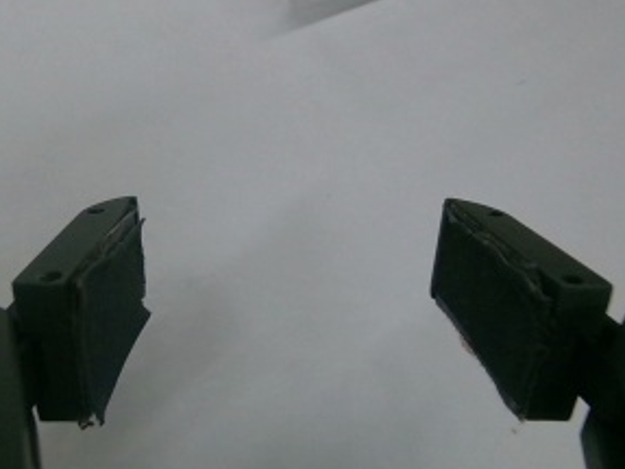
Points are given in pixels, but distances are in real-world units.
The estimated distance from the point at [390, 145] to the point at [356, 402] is 0.102 m.
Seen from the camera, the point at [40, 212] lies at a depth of 0.137 m.
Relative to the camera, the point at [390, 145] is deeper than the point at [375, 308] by 0.037 m.
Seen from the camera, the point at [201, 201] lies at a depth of 0.156 m.
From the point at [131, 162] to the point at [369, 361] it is 0.101 m.
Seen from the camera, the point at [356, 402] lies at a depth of 0.140 m.
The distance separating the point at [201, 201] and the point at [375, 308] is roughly 0.067 m.
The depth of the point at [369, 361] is 0.148 m.
